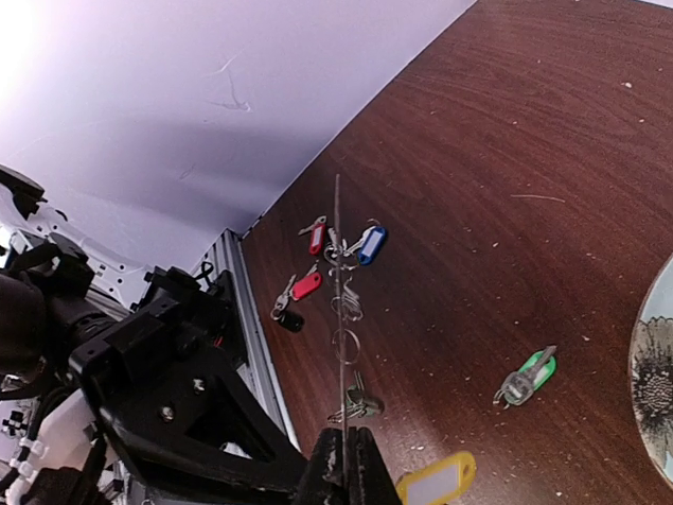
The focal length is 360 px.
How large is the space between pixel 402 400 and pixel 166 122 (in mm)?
552

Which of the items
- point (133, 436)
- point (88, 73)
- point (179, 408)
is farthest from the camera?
point (88, 73)

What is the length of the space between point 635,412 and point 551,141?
26.3 centimetres

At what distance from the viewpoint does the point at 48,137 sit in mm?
468

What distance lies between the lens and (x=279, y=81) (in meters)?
0.564

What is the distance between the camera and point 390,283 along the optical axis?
37.2 cm

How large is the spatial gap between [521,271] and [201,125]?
0.540 m

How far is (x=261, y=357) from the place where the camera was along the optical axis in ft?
1.499

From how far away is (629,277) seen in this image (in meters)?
0.212

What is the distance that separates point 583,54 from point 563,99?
83 mm

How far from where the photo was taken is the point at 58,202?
54.4 cm

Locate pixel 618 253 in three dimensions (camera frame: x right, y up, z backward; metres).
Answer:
(0.223, -0.001, -0.225)

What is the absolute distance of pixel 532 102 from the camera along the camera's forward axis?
0.342 meters

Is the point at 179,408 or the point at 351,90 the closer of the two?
the point at 179,408

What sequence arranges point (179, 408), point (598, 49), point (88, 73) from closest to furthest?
point (179, 408), point (598, 49), point (88, 73)

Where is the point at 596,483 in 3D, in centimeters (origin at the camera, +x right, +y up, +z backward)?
(17.6, -15.8, -16.5)

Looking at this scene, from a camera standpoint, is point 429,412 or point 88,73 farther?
point 88,73

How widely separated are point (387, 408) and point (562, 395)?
0.156 meters

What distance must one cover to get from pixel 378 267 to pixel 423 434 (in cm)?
18.4

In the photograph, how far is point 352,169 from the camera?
510 millimetres

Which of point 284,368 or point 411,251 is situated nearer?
point 411,251

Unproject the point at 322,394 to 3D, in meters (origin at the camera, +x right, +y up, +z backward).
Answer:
(-0.015, -0.150, -0.363)

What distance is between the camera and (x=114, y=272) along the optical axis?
0.415 m
